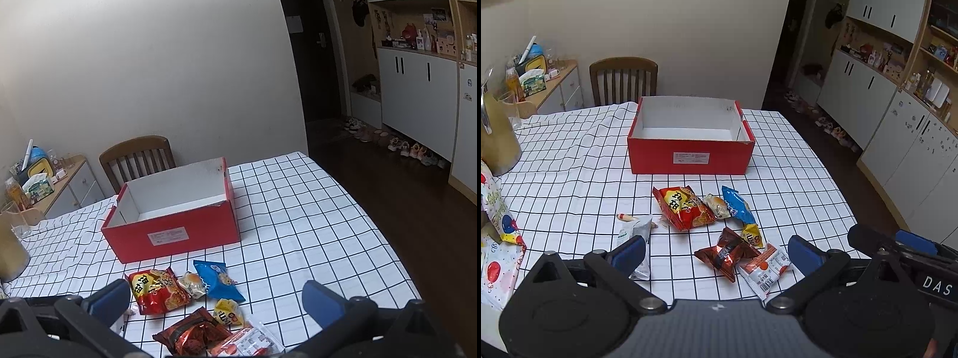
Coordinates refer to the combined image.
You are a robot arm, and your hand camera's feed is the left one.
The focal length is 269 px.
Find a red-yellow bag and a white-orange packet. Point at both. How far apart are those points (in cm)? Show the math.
Red-yellow bag: at (157, 291), depth ≈ 44.6 cm
White-orange packet: at (249, 343), depth ≈ 34.3 cm
Difference in the image plane ≈ 15.6 cm
Depth difference = 44.6 - 34.3 = 10.3 cm
Distance = √(difference in the image plane² + depth difference²) = √(15.6² + 10.3²) = 18.7 cm
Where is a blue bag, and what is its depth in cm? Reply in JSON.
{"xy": [218, 280], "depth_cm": 43.6}
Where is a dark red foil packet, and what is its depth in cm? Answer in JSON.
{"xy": [193, 336], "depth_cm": 35.2}
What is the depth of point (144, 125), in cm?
137.9
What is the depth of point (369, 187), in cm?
181.3
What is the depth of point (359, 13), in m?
2.027
